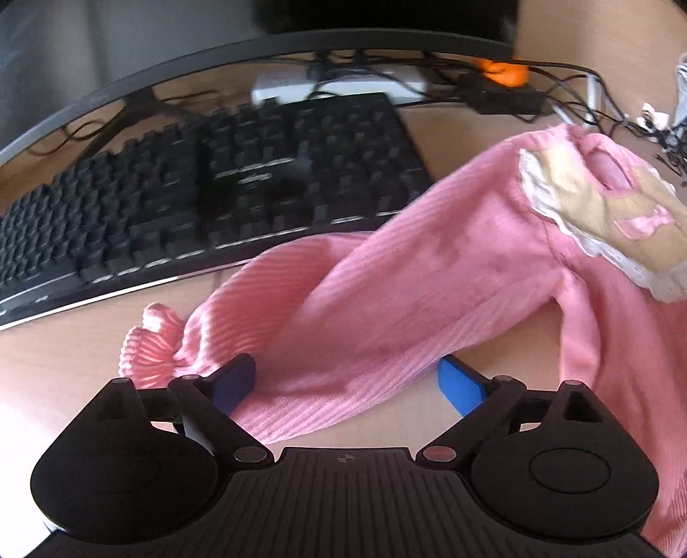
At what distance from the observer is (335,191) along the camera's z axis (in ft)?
0.590

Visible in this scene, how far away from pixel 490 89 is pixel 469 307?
0.267 meters

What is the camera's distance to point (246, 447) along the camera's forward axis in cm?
6.3

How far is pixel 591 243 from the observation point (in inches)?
5.99

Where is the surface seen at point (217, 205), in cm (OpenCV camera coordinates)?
(-7.4, -4.6, 17.8)

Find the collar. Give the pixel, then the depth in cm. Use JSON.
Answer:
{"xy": [601, 210], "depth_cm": 16.5}

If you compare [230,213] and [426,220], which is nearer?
[426,220]

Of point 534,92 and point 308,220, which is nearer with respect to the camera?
point 308,220

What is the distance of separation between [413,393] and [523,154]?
16.1 cm

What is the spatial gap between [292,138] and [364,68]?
0.159 metres

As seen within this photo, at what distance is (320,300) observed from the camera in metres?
0.147

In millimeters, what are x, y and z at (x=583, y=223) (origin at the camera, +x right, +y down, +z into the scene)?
(158, -39, 163)

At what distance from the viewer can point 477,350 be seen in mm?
157

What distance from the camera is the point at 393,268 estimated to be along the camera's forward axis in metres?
0.152

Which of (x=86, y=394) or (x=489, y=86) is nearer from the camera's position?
(x=86, y=394)

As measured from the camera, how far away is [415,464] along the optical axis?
57 mm

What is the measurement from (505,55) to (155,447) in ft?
1.048

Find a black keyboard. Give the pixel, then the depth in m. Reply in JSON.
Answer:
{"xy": [214, 193], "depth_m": 0.180}

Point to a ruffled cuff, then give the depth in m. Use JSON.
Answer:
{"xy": [150, 344], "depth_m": 0.136}

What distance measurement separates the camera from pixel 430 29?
0.601ft
